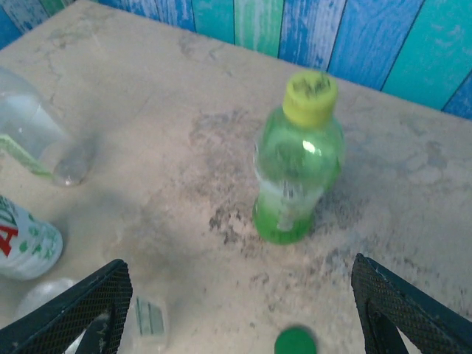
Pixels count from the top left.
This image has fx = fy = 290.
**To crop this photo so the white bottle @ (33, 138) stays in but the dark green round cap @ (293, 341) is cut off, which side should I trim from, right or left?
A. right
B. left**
A

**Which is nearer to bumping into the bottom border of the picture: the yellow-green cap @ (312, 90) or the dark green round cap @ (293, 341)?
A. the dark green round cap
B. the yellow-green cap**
A

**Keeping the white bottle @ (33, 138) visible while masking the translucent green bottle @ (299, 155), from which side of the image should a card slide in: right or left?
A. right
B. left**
A

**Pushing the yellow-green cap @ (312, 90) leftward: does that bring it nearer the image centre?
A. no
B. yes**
B

